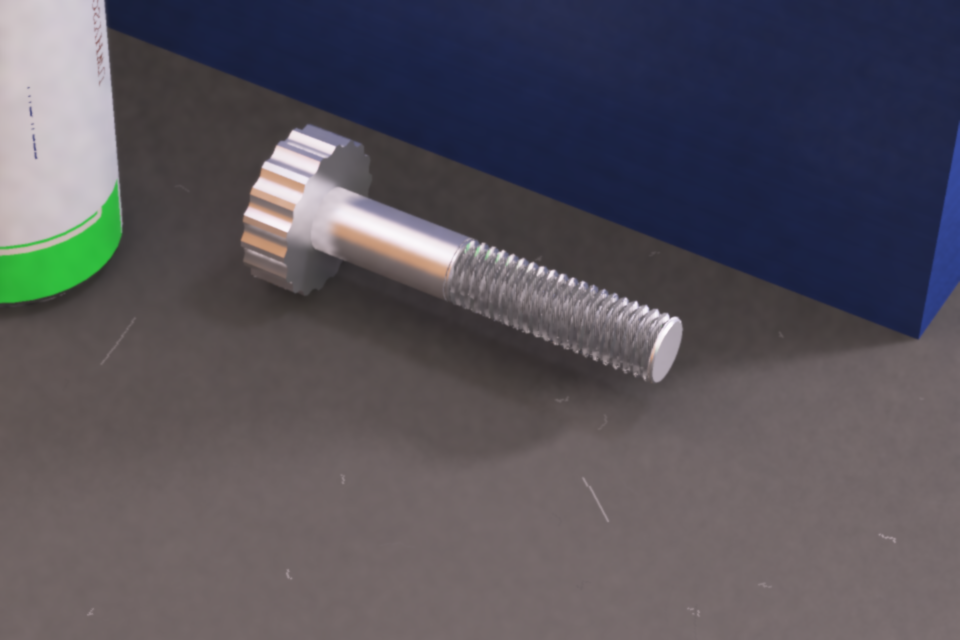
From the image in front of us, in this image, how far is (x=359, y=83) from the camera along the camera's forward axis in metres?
0.654

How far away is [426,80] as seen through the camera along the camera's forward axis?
64.1cm

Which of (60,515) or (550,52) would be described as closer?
(60,515)

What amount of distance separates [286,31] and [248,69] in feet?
0.068

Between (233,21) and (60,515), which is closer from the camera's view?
(60,515)

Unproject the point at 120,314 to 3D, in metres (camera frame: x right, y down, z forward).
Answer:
(-0.084, -0.001, 0.605)

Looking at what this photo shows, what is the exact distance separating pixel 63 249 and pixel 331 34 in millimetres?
97

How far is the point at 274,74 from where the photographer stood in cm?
66.9

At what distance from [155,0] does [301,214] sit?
0.114 m

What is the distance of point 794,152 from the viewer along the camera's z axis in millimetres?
593

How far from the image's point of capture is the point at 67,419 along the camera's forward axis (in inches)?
22.75

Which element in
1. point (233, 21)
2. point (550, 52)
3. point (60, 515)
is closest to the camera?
point (60, 515)

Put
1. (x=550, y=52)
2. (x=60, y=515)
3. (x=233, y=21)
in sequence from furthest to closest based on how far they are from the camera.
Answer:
(x=233, y=21) → (x=550, y=52) → (x=60, y=515)

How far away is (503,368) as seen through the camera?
1.951 ft

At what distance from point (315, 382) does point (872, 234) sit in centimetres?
13.3

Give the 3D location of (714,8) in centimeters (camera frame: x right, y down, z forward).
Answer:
(5.3, -7.0, 58.1)

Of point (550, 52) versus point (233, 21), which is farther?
point (233, 21)

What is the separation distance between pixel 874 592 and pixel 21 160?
209 mm

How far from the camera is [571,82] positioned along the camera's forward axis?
2.022ft

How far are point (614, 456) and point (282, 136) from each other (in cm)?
14.0

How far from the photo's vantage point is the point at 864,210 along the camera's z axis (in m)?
0.592

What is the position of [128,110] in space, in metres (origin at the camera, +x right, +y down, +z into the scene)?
(-0.090, -0.054, 0.665)

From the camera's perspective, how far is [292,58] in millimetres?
662
